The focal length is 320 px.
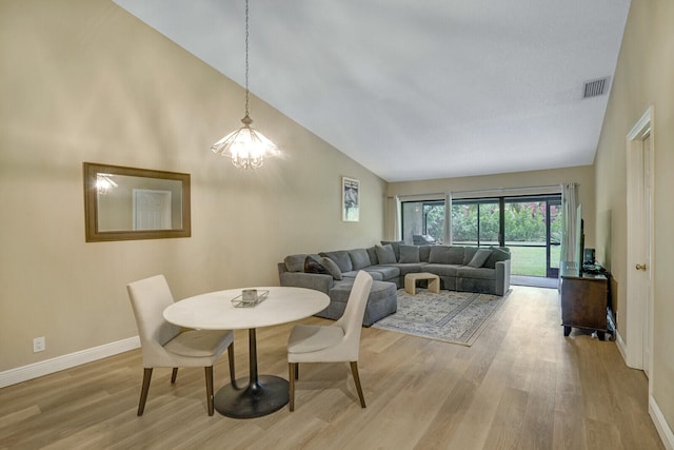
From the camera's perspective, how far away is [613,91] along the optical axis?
372 cm

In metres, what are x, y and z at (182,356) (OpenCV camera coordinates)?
(-1.02, 0.87, 2.14)

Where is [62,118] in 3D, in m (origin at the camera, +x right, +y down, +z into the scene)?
(-2.47, -0.96, 2.89)

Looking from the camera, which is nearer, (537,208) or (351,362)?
(351,362)

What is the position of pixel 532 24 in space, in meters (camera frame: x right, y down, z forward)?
(1.73, -1.78, 2.86)

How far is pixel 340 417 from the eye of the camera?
2.12 metres

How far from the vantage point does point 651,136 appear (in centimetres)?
218

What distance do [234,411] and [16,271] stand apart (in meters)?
2.19

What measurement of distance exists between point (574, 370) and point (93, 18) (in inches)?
212

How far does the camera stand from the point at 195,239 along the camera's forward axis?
3896mm

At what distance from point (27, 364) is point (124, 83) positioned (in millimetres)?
2710

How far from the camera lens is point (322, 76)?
13.4 ft

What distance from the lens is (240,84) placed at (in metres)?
4.39

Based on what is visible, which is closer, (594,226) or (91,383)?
(91,383)

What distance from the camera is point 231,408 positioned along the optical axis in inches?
87.6

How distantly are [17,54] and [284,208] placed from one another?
3.28 meters

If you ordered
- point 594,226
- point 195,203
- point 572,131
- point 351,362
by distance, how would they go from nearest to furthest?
point 351,362
point 195,203
point 572,131
point 594,226

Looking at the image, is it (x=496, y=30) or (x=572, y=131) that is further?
(x=572, y=131)

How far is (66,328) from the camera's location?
2936 millimetres

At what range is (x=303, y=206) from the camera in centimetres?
554

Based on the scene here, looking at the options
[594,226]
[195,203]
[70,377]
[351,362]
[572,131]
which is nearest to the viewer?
[351,362]

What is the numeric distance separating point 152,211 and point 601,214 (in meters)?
6.16

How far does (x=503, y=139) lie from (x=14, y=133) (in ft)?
19.9
